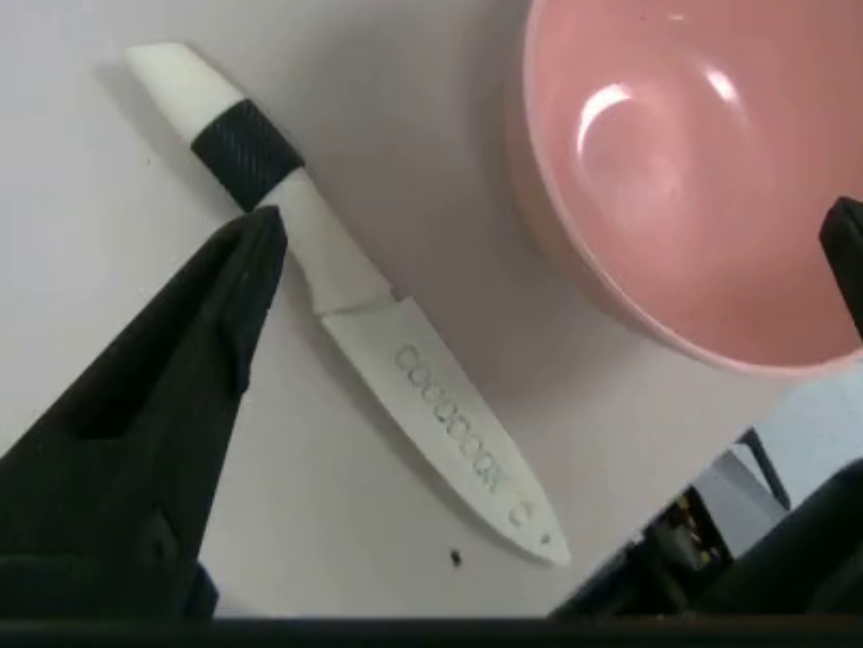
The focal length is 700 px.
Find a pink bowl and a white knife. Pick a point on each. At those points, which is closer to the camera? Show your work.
Pink bowl: at (741, 97), depth ≈ 25.8 cm
White knife: at (378, 327), depth ≈ 21.8 cm
Depths: 21.8 < 25.8
Closer to the camera: white knife
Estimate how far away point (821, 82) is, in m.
0.245
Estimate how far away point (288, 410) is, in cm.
21.5
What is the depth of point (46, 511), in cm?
7.0
